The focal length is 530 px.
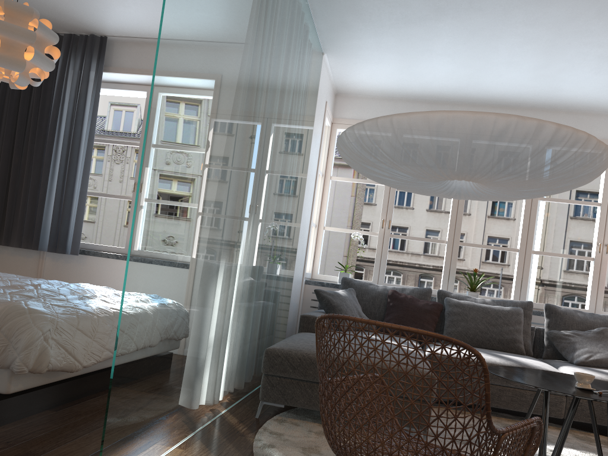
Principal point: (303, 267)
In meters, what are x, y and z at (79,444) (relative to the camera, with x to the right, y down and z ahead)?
(-0.95, 0.75, 2.22)

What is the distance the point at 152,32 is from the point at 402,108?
2.51m

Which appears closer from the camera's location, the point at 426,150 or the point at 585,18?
the point at 426,150

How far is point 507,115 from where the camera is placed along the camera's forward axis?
228 cm

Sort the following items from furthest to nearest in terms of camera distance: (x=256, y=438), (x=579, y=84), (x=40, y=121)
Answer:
1. (x=40, y=121)
2. (x=579, y=84)
3. (x=256, y=438)

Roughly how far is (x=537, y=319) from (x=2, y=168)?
5.13m

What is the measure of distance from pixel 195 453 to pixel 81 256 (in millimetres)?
3185

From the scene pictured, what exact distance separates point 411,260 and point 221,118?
59125 millimetres

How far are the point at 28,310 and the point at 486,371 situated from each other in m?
1.92

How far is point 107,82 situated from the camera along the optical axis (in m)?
5.20

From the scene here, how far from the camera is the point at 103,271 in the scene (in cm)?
485

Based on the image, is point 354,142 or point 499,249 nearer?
point 354,142

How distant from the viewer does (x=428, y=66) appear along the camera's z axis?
457 centimetres

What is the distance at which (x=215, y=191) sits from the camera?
7.94 feet

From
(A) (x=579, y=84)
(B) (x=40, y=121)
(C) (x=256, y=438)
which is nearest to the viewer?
(C) (x=256, y=438)

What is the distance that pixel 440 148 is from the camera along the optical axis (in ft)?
8.09

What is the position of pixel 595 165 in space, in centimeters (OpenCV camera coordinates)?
(142, -50, 256)

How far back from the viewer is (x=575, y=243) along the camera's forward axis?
1964 inches

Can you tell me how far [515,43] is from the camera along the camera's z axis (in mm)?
3959

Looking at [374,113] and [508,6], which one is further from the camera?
[374,113]

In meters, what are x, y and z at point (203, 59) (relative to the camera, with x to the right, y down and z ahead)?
(-0.40, -0.83, 2.11)

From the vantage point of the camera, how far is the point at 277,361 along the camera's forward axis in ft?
9.67

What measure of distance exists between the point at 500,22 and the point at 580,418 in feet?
9.20
